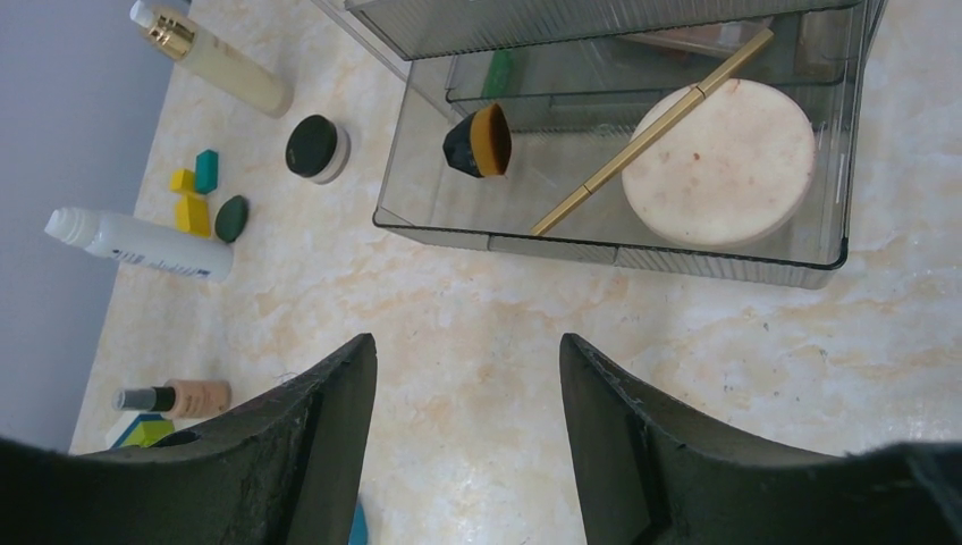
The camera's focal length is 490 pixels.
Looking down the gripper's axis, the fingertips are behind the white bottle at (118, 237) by 230 millimetres.
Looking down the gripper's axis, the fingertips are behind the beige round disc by 110 millimetres.
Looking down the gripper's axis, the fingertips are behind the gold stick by 150 millimetres.
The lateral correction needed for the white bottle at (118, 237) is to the left.
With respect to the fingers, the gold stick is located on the right.
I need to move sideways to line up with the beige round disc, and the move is 120 millimetres to the right.
